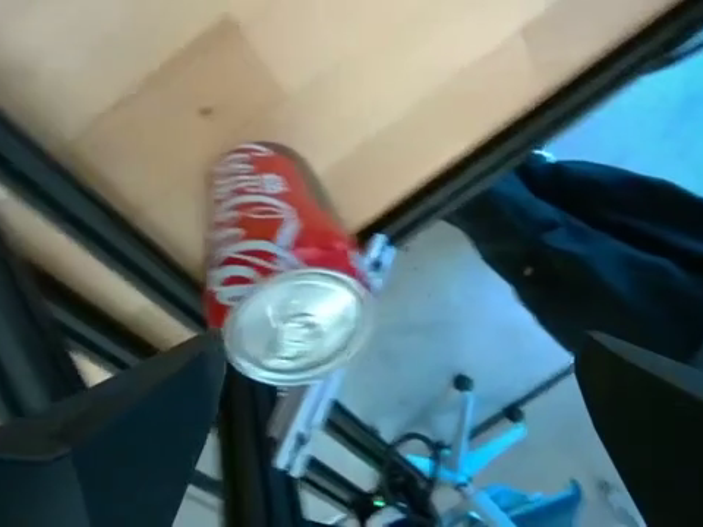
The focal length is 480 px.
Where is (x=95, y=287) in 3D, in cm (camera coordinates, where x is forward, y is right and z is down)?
(28.7, -15.6, 1.5)

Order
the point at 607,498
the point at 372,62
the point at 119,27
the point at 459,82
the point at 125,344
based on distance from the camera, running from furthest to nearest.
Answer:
the point at 607,498 > the point at 125,344 > the point at 459,82 > the point at 372,62 > the point at 119,27

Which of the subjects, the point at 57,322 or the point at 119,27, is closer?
the point at 119,27

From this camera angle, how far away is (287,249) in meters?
0.168

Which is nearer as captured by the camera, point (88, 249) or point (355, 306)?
point (355, 306)

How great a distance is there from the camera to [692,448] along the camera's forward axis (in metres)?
0.072

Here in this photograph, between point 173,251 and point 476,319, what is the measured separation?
1478 millimetres

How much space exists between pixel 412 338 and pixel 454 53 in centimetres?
140.5

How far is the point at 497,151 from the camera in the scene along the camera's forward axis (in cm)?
31.0

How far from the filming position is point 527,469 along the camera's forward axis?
226.6cm

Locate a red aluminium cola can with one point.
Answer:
(274, 278)

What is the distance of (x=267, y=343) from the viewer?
0.172m

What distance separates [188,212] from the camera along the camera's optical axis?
279mm

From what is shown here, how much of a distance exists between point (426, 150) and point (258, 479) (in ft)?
0.692

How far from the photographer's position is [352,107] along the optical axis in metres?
0.270

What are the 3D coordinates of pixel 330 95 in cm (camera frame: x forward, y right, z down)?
(26.3, -1.2, -9.3)

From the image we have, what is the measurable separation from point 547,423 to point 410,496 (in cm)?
189.0

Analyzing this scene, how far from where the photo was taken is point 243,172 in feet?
0.717
